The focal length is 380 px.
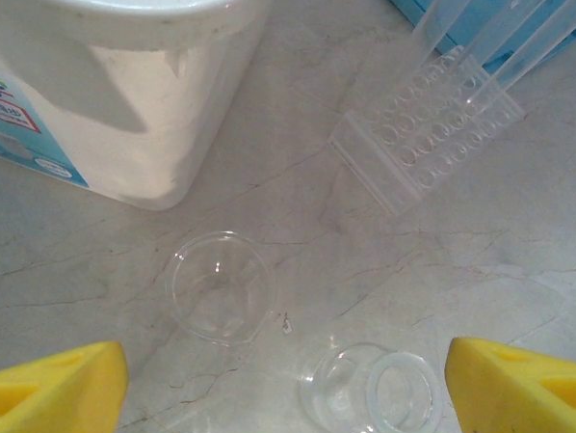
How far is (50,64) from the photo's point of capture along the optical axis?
0.340 feet

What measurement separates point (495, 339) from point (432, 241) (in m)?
0.08

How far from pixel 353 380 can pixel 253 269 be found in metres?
0.09

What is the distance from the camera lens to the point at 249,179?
25.3cm

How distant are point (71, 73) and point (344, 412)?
0.21 metres

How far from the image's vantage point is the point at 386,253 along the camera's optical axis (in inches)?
10.15

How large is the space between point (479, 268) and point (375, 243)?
8.1cm

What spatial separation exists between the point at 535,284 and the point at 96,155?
11.79 inches

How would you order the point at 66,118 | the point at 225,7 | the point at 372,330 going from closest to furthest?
the point at 225,7
the point at 66,118
the point at 372,330

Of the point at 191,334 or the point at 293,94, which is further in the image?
the point at 293,94

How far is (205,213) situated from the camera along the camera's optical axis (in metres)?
0.24

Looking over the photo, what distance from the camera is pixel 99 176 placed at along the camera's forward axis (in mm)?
188

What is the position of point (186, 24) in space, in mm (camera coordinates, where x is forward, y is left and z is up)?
(72, 19, 37)

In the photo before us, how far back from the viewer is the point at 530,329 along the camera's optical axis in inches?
10.39

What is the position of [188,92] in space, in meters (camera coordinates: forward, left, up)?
(0.116, 0.031, 0.038)

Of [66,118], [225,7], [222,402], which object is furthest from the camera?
[222,402]

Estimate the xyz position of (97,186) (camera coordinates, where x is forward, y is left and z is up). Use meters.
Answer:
(0.205, 0.105, 0.016)

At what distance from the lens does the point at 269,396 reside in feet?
0.68

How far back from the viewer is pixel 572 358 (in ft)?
0.86

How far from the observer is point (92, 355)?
0.261ft

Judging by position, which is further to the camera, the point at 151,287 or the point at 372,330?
the point at 372,330

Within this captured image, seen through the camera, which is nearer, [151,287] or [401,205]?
[151,287]

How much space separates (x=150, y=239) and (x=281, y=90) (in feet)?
0.48
